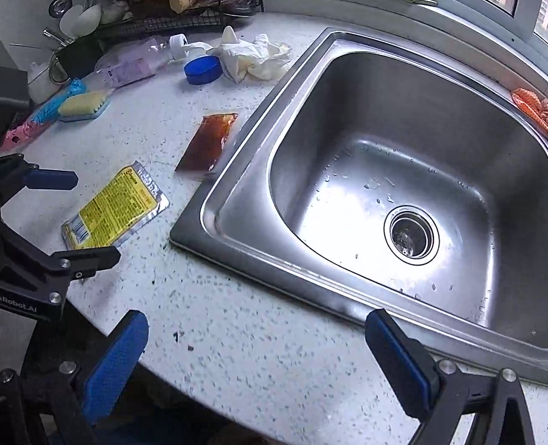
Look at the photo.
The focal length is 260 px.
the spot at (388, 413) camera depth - 11.3cm.
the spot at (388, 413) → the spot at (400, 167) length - 41.1cm.
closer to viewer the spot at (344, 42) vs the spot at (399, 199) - The spot at (344, 42).
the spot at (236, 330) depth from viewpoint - 14.1cm.
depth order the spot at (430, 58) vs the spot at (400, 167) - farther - The spot at (400, 167).
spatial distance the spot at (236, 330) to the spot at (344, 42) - 39.6cm.
